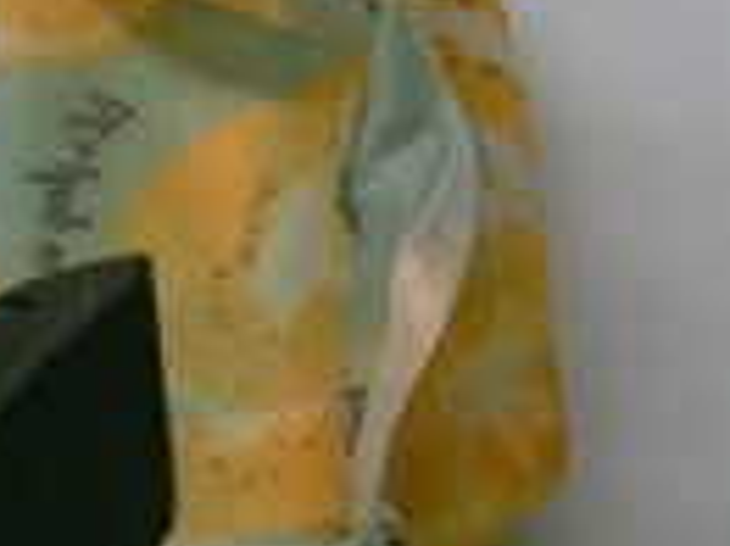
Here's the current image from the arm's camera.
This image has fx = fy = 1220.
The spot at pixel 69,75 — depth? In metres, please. 0.160 metres
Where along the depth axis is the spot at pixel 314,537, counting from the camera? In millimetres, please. 129 millimetres
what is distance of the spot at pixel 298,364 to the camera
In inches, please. 5.8 inches
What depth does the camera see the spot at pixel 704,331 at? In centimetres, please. 17.3 centimetres
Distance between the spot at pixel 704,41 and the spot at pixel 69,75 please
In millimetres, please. 106 millimetres
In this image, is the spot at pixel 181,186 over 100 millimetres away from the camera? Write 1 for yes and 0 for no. 1
